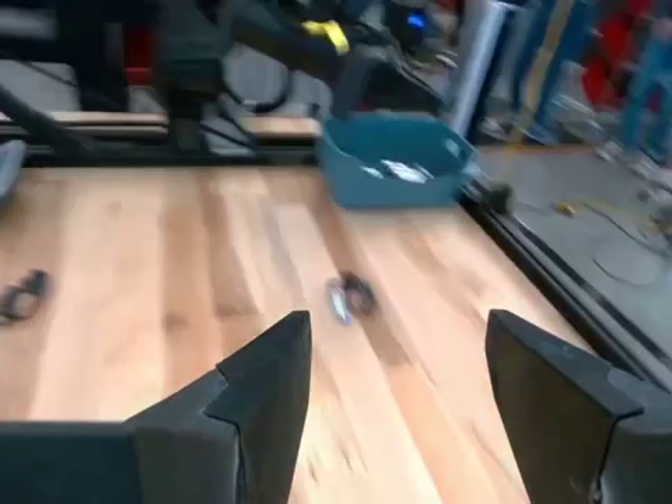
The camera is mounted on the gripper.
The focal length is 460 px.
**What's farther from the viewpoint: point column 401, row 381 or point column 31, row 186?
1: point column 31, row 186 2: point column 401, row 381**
1

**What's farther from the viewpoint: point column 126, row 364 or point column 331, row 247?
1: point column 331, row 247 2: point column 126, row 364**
1

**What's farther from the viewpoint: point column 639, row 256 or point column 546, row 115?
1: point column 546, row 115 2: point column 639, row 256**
1

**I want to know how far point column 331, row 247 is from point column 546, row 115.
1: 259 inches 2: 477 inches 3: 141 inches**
3

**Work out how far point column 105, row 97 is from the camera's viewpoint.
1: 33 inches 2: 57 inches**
1

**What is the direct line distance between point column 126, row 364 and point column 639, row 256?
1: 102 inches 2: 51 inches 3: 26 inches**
1

